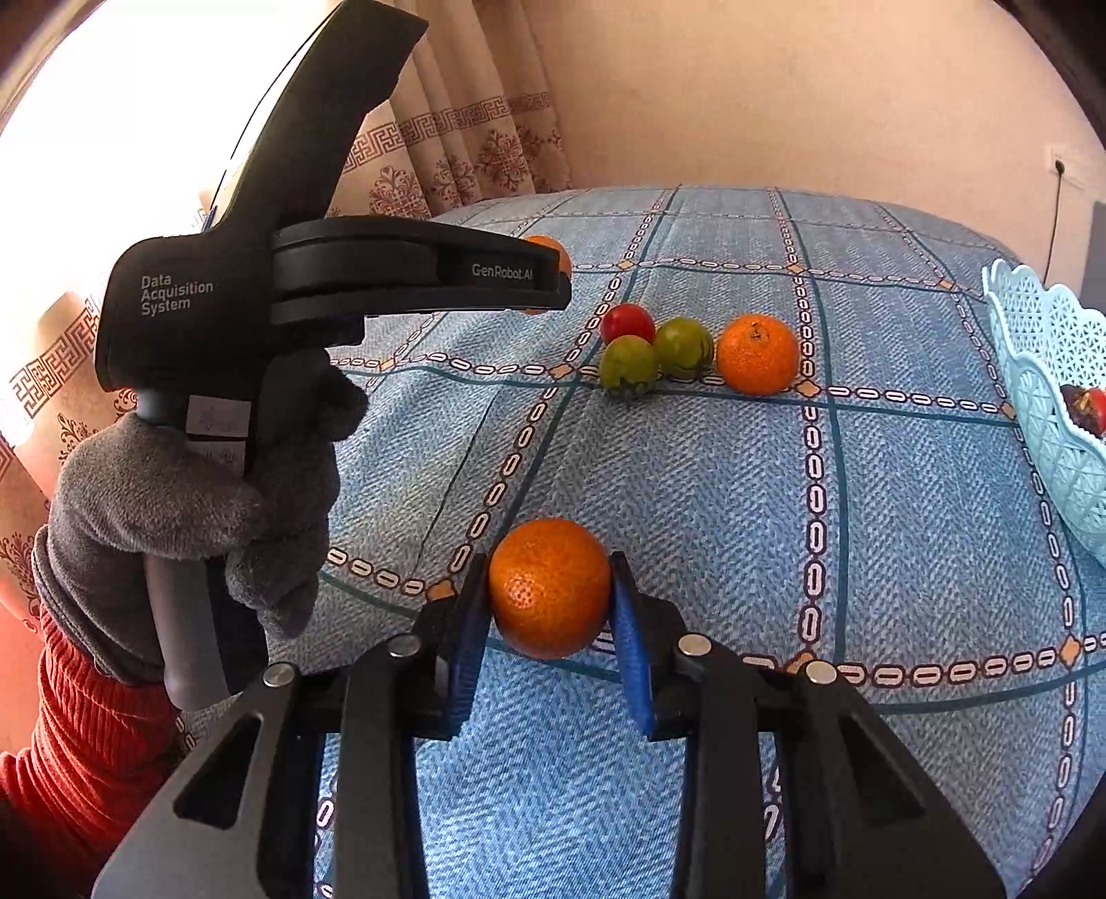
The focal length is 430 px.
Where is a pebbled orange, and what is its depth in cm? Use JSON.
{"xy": [549, 586], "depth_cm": 10.0}
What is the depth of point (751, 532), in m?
0.136
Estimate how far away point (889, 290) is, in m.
0.203
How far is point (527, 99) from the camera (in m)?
0.813
